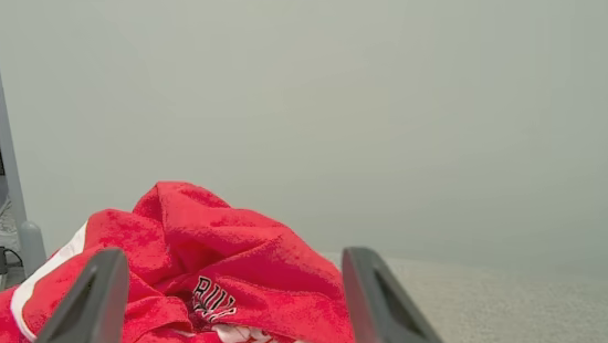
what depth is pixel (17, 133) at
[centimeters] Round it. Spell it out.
Eighty-three centimetres.
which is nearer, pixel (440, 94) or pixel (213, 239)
Pixel (213, 239).
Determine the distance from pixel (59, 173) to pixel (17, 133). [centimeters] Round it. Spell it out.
Nine centimetres.
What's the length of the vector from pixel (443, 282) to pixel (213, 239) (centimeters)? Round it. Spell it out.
Twenty-four centimetres.
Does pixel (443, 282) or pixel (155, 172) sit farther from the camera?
Pixel (155, 172).
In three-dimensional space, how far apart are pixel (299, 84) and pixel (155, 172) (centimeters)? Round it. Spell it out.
Twenty-six centimetres.
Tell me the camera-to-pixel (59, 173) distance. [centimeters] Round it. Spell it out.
Eighty-five centimetres.
